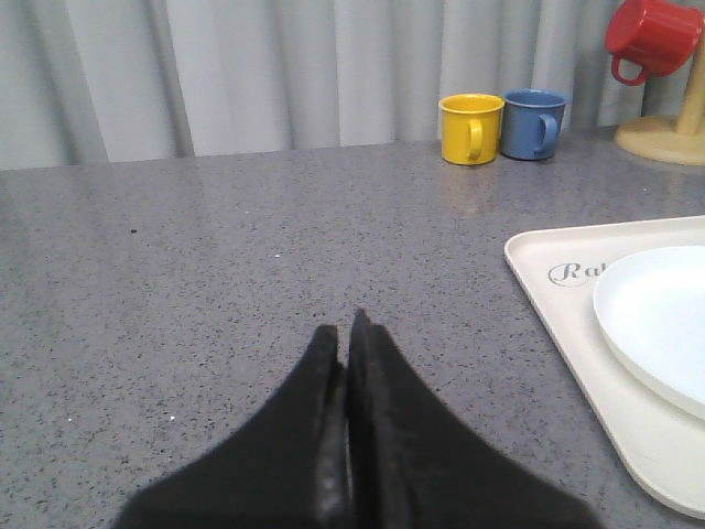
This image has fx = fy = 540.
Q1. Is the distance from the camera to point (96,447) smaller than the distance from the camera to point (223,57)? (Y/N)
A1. Y

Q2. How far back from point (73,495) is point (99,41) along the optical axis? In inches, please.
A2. It's 14.5 inches deeper.

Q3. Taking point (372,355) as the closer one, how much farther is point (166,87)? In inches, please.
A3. Estimated 23.7 inches.

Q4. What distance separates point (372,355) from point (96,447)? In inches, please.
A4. roughly 11.0 inches

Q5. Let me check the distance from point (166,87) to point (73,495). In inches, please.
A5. 21.3 inches or so.

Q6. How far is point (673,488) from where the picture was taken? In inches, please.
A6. 10.6 inches or so.

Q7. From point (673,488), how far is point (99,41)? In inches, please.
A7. They're about 27.7 inches apart.

